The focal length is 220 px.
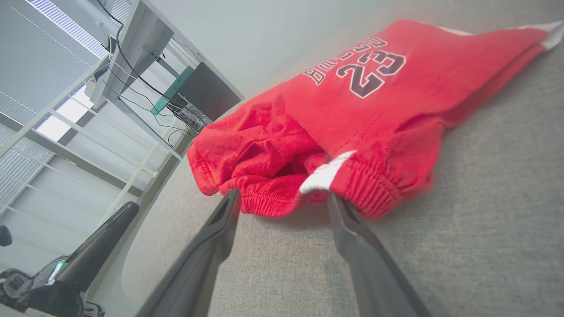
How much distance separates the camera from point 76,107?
1.529 meters

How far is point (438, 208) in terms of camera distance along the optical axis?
0.370 ft

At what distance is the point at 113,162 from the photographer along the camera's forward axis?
5.528 feet

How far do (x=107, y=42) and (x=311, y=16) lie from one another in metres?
0.938

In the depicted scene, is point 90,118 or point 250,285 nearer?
point 250,285

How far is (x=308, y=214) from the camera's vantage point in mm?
170

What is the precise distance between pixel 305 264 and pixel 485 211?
4.17 inches

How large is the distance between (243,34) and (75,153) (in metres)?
1.647

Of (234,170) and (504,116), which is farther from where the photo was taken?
(234,170)

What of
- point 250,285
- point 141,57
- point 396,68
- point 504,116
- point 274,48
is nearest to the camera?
point 504,116

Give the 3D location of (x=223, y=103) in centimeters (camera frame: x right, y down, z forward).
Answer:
(-37.1, -35.1, 139.4)

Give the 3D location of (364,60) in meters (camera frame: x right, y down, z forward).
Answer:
(0.060, -0.071, 0.157)

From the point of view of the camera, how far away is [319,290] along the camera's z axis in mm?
135

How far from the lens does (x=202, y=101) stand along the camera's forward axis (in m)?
1.294

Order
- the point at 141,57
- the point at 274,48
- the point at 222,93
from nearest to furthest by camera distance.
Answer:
the point at 274,48
the point at 141,57
the point at 222,93

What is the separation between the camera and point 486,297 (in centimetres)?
8.5

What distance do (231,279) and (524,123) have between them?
0.752ft

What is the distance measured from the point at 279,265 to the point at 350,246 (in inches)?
4.11

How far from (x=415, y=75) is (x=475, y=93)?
3.2 cm

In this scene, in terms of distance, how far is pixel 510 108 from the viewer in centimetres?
11.4

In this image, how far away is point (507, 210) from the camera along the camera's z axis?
94 mm

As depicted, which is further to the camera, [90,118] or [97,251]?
[90,118]

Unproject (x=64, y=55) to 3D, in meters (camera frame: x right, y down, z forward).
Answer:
(-1.545, -0.737, 1.485)
